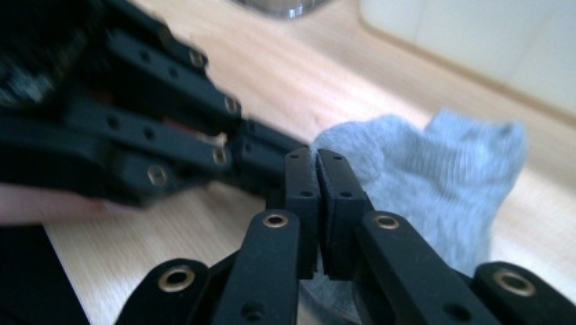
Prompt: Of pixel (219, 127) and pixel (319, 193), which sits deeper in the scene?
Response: pixel (219, 127)

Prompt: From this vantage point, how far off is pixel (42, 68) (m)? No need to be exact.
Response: 0.08

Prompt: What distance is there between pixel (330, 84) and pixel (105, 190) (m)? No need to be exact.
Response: 0.14

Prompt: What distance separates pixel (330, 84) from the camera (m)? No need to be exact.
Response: 0.18

